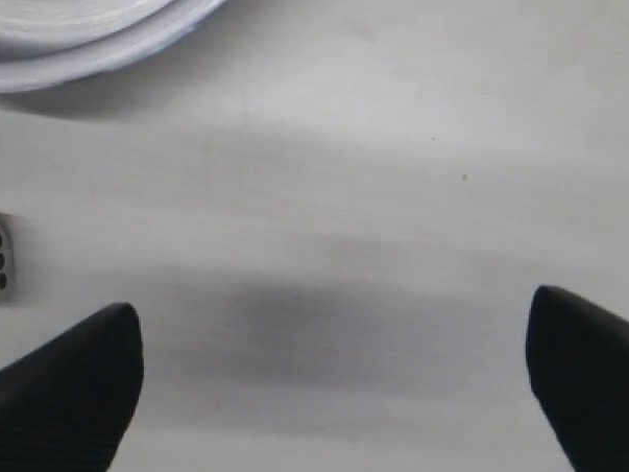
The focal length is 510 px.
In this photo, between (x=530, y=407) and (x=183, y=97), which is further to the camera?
(x=530, y=407)

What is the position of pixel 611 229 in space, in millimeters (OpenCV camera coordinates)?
(108, -3, 189)

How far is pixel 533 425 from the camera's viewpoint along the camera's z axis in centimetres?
20.2

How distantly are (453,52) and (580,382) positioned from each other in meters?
0.115

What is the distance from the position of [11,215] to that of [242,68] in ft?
0.292

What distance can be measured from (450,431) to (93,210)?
0.151 meters

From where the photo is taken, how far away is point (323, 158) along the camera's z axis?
175 mm

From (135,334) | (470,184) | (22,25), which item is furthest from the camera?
(470,184)

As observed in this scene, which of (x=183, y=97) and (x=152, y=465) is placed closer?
(x=183, y=97)

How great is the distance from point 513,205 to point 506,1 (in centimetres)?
6.9

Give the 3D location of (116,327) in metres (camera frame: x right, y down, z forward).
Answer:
(-0.041, 0.019, 0.107)

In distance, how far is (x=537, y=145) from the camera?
0.181 m

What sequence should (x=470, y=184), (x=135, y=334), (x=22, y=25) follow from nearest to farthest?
(x=135, y=334), (x=22, y=25), (x=470, y=184)

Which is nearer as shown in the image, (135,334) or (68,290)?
(135,334)

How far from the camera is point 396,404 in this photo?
194 millimetres

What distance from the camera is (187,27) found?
122 mm

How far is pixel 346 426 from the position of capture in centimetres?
19.4

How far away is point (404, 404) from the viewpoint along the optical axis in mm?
195

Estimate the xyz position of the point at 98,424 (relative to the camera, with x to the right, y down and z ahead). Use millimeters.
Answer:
(-41, 36, 101)

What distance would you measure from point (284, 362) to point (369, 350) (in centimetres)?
3.1

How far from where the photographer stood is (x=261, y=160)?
173 mm

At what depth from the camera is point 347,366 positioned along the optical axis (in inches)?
7.48

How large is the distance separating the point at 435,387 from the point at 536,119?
4.06 inches
